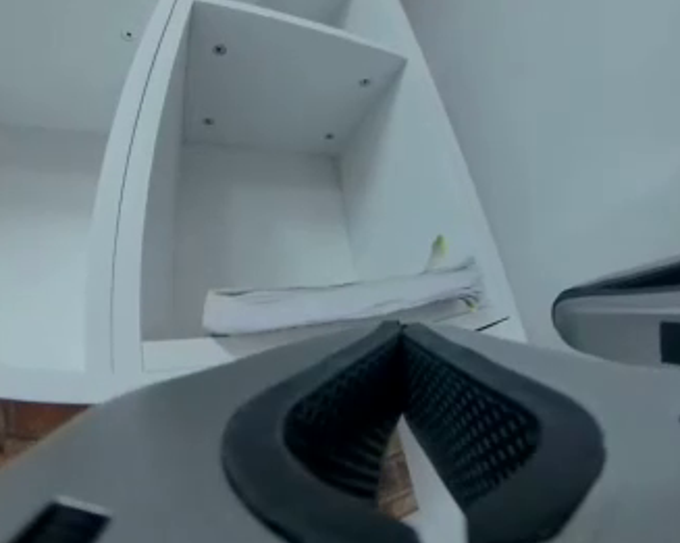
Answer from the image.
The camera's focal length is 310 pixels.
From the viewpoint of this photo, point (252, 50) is 29.1 cm away.
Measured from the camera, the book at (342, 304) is 17.7 cm away.
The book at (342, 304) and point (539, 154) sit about 57.7 cm from each other.
